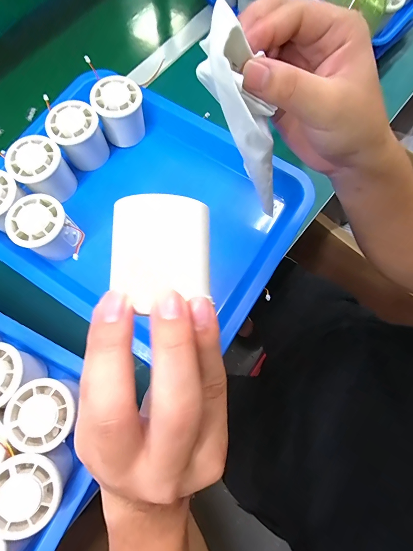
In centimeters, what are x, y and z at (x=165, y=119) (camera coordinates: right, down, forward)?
(-5.1, -19.6, 37.1)

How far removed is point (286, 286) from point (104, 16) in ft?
3.299

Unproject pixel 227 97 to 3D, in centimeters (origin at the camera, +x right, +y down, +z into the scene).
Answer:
(1.2, -9.9, 16.5)

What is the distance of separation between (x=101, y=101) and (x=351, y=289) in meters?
0.737

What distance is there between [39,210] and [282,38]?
0.255m

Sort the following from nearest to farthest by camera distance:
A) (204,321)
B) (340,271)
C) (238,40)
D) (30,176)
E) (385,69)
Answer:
(204,321), (238,40), (30,176), (385,69), (340,271)

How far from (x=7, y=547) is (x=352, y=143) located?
38.5 centimetres

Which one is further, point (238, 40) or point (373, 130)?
point (373, 130)

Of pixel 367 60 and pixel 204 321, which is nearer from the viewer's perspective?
pixel 204 321

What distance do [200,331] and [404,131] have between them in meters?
1.079

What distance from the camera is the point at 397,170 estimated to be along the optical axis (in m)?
0.232

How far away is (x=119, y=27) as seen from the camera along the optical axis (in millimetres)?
952

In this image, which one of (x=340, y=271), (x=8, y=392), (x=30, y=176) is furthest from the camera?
(x=340, y=271)

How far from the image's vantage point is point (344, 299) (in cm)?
59.6

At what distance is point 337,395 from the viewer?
414 millimetres

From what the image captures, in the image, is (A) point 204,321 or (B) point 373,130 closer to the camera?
(A) point 204,321

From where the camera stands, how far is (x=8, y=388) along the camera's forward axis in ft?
0.836

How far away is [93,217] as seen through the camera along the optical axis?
36.6cm

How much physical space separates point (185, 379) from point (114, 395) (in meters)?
0.028

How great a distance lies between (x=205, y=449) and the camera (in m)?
0.139

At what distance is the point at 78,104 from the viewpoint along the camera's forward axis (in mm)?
331

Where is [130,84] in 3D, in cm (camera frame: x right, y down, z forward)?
(-8.8, -21.9, 33.8)

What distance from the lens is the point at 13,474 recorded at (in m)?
0.232
